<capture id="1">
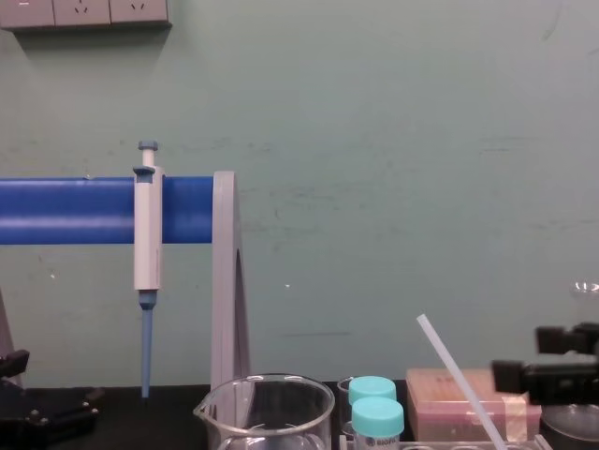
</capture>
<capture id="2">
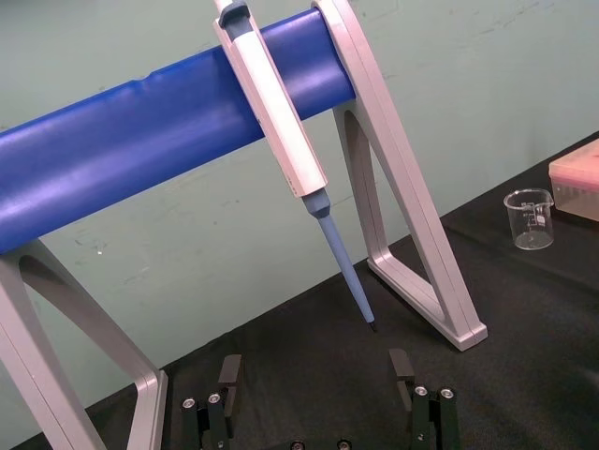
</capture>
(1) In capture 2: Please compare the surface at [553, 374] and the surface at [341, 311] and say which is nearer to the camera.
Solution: the surface at [553, 374]
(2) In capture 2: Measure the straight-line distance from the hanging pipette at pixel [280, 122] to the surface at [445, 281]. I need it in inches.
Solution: 6.0 inches
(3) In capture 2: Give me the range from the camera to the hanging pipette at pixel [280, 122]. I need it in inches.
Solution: 8.8 inches
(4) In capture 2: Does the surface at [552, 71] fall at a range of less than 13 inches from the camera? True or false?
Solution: false
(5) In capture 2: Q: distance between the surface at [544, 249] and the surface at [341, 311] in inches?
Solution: 7.5 inches
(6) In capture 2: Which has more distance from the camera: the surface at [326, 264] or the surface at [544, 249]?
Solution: the surface at [326, 264]
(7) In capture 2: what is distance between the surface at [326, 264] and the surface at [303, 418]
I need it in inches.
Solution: 18.4 inches
